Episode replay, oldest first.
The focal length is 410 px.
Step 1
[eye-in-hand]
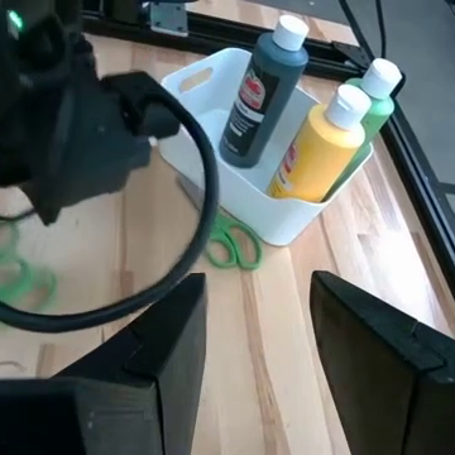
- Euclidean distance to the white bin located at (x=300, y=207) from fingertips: 0.260 m
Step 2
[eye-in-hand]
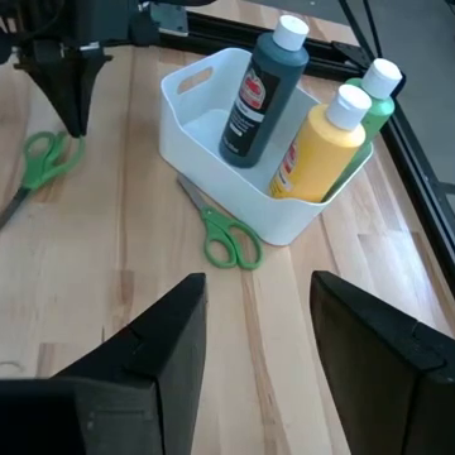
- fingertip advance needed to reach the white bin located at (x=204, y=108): 0.403 m
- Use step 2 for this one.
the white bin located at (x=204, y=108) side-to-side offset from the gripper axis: left by 0.039 m
